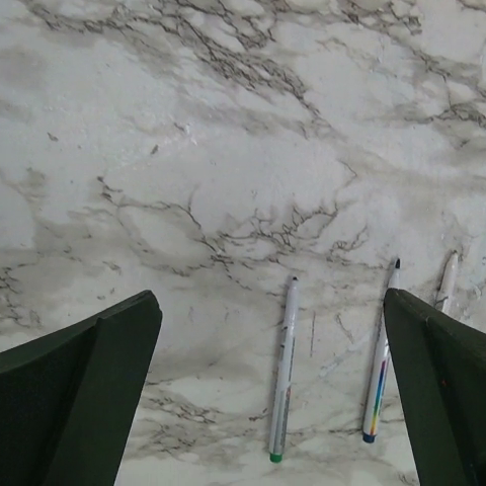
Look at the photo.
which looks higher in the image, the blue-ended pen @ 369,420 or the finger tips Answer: The finger tips.
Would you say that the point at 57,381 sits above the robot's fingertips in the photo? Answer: No.
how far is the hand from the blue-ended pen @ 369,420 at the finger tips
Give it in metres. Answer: 0.181 m.
